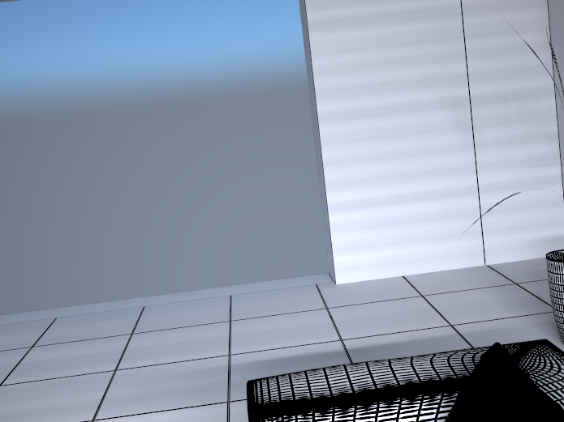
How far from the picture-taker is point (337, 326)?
13.6 feet

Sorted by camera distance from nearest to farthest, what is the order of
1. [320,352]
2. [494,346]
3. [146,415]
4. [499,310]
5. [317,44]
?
[494,346] < [146,415] < [320,352] < [499,310] < [317,44]

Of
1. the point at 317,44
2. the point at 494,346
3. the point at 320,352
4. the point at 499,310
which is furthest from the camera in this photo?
the point at 317,44

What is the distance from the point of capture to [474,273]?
4.91m

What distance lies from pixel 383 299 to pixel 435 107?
1377 millimetres

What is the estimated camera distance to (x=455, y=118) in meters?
4.91

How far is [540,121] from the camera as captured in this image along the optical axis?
16.2 ft

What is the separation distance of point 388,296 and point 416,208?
0.73m

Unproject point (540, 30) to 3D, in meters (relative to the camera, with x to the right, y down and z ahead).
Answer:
(1.79, -1.25, 4.86)

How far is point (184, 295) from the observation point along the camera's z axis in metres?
5.22

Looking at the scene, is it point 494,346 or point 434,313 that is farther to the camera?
point 434,313

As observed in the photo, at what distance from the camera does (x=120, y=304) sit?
5.18 m

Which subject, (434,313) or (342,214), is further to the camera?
(342,214)

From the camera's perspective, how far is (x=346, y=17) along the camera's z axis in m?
4.76

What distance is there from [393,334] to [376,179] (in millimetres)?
1354

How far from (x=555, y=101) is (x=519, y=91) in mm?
266

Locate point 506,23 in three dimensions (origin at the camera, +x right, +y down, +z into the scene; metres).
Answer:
(1.55, -1.29, 4.83)

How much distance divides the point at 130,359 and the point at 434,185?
2346mm

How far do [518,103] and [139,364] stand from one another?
3048 mm

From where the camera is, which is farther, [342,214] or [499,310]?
[342,214]

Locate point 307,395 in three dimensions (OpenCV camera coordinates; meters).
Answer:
(0.07, 0.48, 1.90)

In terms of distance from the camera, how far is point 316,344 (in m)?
3.88

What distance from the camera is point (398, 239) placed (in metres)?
5.01
